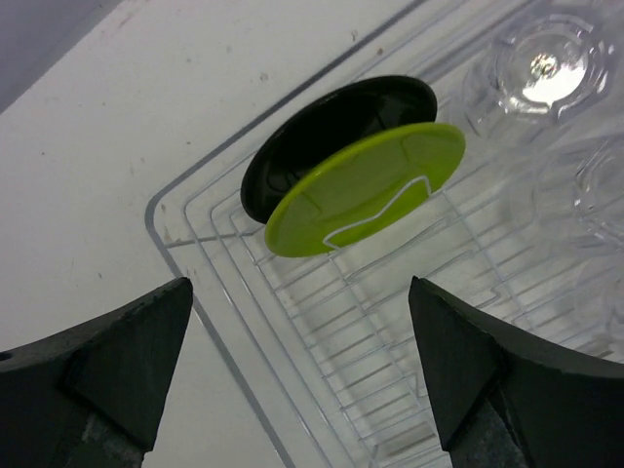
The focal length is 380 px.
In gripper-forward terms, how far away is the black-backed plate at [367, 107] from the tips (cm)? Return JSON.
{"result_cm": 12.0}
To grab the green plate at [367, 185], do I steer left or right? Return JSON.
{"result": "right"}
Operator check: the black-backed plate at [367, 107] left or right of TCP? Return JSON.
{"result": "right"}
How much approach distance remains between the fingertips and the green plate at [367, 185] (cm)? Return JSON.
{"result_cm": 9.7}
